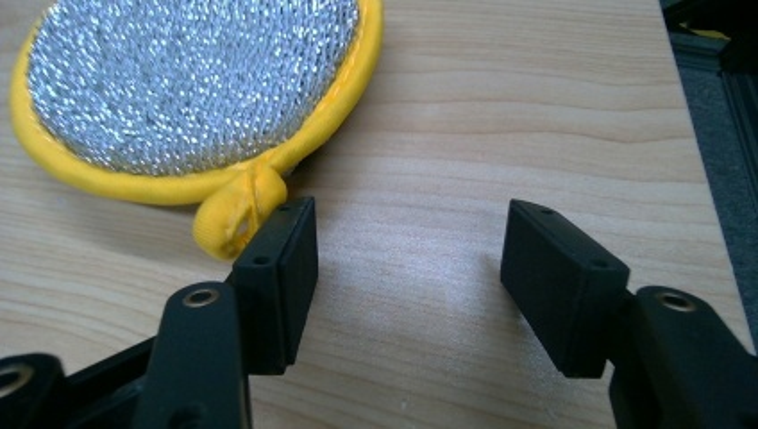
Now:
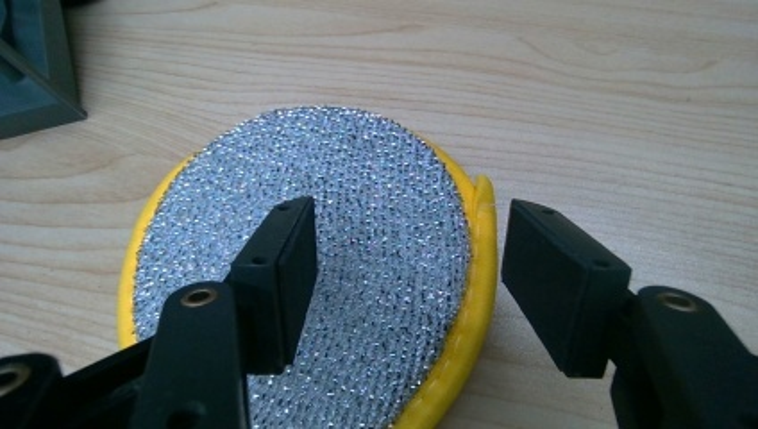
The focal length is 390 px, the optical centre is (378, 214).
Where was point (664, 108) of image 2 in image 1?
out of view
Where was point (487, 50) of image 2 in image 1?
out of view
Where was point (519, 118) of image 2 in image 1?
out of view
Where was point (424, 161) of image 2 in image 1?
out of view
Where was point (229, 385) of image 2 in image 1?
on the gripper
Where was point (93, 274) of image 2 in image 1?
out of view
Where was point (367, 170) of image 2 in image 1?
out of view
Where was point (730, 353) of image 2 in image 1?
on the gripper
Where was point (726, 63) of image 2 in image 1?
out of view
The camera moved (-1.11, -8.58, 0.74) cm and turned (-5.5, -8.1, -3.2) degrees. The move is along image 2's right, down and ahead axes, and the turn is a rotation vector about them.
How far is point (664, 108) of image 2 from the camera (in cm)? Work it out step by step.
Match in image 1: out of view, so can't triangulate
Depth by eye ≈ 14.9 cm
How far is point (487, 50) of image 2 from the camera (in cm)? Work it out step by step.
Match in image 1: out of view, so can't triangulate
Depth by eye ≈ 17.0 cm
